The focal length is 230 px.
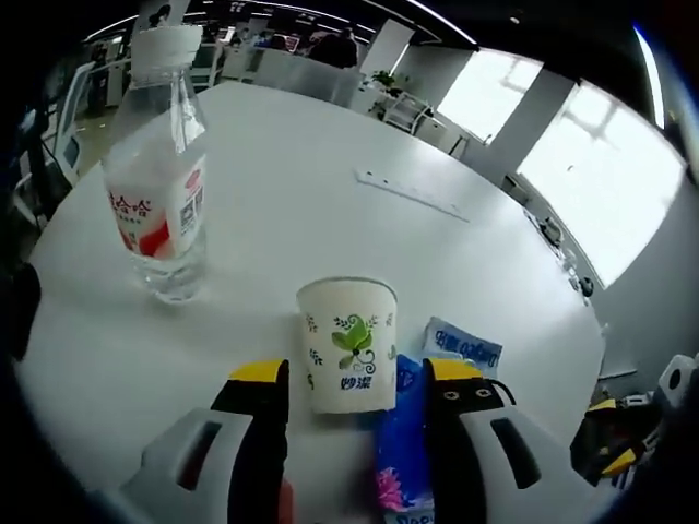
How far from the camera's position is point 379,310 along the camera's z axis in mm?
138

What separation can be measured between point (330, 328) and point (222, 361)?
0.083m

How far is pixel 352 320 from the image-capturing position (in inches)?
5.05

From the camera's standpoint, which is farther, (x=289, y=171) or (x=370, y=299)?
(x=289, y=171)

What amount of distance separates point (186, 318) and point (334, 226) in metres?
0.187

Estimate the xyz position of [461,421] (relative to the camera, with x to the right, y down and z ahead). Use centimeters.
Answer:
(3.0, 4.6, 4.9)

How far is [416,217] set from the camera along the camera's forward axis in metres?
0.373

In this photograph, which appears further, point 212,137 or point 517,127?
point 517,127

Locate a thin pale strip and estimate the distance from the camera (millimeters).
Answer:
(413, 194), 429 millimeters

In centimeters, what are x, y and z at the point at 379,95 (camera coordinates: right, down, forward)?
(31.1, -225.1, 255.7)

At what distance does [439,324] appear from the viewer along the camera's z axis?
0.680 feet

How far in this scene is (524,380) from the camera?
23.3 cm

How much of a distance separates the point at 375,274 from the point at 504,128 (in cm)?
334.5

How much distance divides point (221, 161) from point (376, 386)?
32.4cm

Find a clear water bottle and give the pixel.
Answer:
(158, 197)

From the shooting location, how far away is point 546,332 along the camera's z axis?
0.349 m

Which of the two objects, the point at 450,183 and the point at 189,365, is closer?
the point at 189,365

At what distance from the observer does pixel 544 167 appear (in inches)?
71.72

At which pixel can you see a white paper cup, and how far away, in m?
(347, 344), 0.121 m

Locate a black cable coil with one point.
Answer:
[500, 384]

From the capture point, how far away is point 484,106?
2566 millimetres
